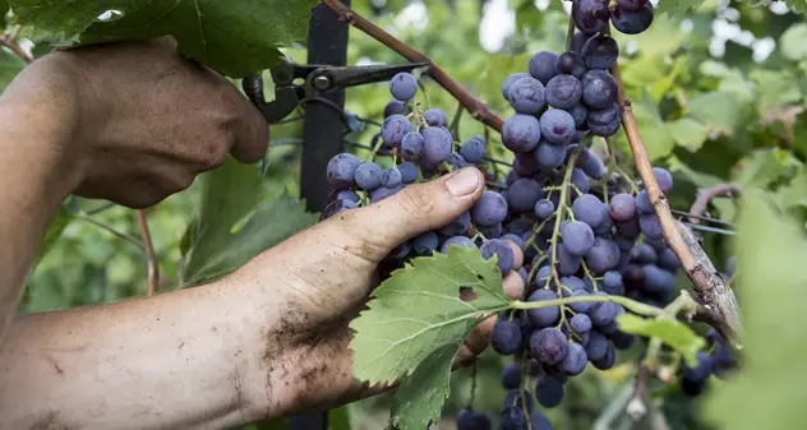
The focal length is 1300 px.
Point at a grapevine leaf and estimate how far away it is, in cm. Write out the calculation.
Position in the image: (424, 313)
Endpoints: (354, 364), (493, 262)
Size in pixels = √((493 − 354)² + (364 − 262)²) = 172 px
Actual size ≈ 7.6 cm
Distance from the camera = focal length × actual size ÷ size in pixels = 1300 × 7.6 ÷ 172 = 57.4 cm
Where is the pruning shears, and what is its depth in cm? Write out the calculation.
Position in the image: (314, 83)
Endpoints: (247, 96), (428, 63)
Size in pixels = √((428 − 247)² + (96 − 63)²) = 184 px
Actual size ≈ 9.8 cm
Distance from the camera = focal length × actual size ÷ size in pixels = 1300 × 9.8 ÷ 184 = 69.2 cm
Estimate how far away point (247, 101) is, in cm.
68.7
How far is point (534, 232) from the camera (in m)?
0.653
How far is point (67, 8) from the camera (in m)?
0.594
